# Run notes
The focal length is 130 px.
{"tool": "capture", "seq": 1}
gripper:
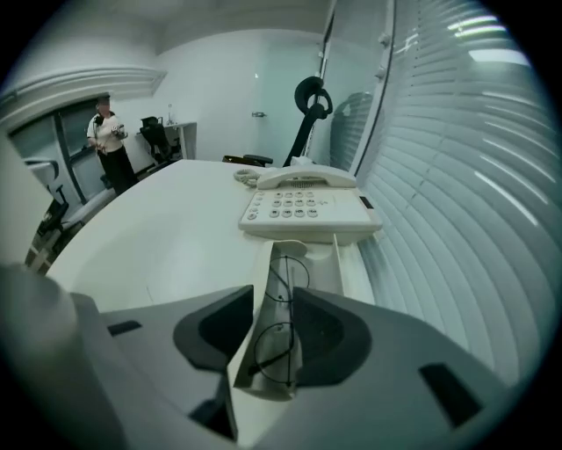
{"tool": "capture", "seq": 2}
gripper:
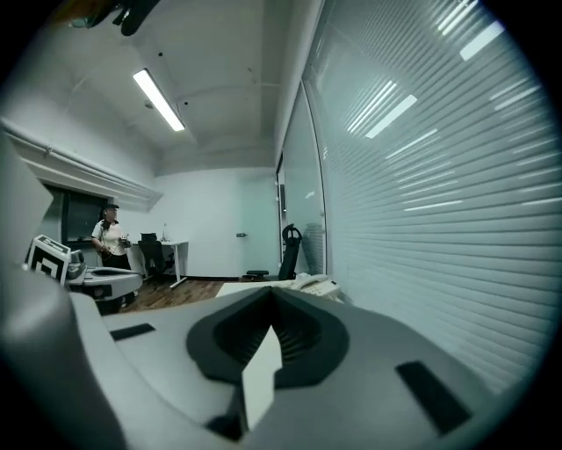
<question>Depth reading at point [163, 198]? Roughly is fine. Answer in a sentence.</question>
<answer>Its depth is about 2501 millimetres.</answer>
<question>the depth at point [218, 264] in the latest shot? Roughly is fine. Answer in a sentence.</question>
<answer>The camera is 2576 millimetres from point [218, 264] in the latest shot.</answer>
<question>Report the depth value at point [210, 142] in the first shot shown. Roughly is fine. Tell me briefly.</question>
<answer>2096 millimetres from the camera.</answer>
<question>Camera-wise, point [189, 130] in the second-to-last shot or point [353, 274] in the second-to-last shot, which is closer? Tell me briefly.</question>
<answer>Point [353, 274] in the second-to-last shot, I think.</answer>
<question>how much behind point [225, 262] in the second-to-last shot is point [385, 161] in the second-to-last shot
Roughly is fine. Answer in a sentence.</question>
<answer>Depth difference is 52 millimetres.</answer>
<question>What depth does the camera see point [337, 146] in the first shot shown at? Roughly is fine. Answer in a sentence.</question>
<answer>I'd estimate 539 millimetres.</answer>
